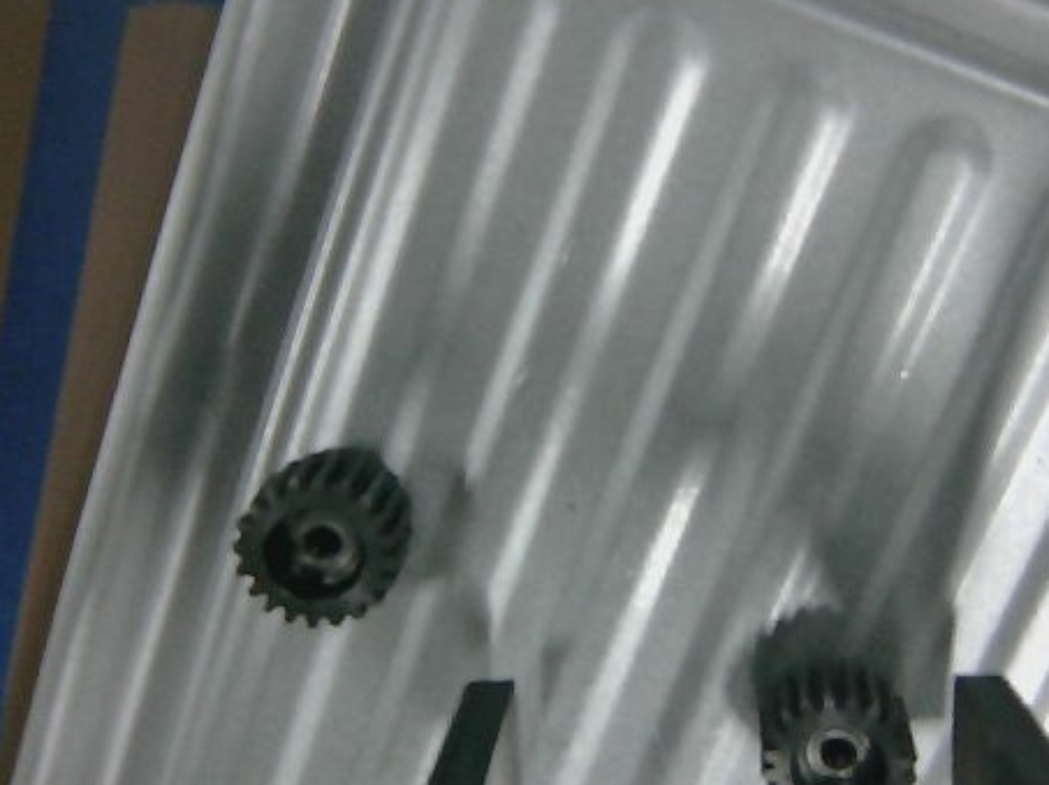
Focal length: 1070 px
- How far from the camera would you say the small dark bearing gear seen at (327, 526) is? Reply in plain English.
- In this image, the depth of the small dark bearing gear seen at (327, 526) is roughly 0.143 meters.
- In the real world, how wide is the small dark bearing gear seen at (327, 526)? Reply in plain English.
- A grasp on the small dark bearing gear seen at (327, 526) requires a jaw opening of about 0.023 meters.
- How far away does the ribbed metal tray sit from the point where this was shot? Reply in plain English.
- The depth of the ribbed metal tray is 0.144 meters.
